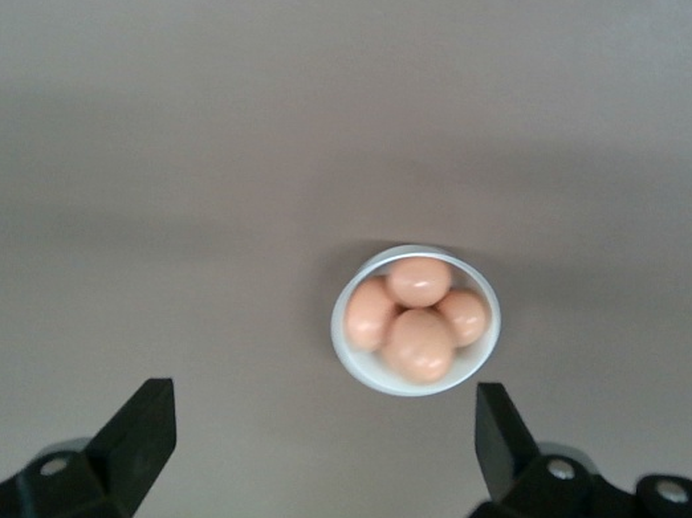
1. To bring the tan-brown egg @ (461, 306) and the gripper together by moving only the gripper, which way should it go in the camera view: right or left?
right
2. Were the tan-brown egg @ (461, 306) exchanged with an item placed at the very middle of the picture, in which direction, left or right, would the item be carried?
right
